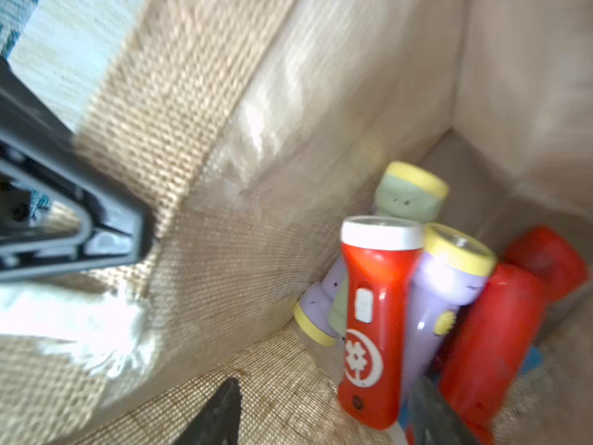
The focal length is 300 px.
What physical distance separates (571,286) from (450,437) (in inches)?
6.39

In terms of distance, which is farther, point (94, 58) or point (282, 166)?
point (94, 58)

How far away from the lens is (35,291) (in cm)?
9.0

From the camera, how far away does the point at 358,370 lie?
0.160 m

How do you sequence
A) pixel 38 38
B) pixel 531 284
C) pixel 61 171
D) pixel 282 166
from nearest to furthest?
pixel 61 171 < pixel 282 166 < pixel 531 284 < pixel 38 38

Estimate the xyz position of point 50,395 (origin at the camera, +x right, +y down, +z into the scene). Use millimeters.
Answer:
(-72, 48, 94)

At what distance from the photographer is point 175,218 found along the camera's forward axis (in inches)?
3.90

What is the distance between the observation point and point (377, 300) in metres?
0.147

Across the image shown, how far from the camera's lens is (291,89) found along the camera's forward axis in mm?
98

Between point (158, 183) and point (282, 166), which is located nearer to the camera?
point (158, 183)

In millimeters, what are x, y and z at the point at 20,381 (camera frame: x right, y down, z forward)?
(-76, 42, 91)

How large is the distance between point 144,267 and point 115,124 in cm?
4.1

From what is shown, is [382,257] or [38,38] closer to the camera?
[382,257]

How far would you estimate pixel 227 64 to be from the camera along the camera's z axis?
0.087 meters

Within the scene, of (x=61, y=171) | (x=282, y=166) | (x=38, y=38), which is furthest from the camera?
(x=38, y=38)

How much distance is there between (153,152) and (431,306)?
0.149 meters

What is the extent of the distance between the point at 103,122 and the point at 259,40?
4.8 cm

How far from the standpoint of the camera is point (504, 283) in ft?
0.520

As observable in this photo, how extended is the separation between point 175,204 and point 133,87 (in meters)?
0.031

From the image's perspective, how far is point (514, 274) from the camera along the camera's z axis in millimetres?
159

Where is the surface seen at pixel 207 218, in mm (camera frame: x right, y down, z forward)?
(-31, -1, 110)

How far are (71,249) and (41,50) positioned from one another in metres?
0.445

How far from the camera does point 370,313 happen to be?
0.494 ft
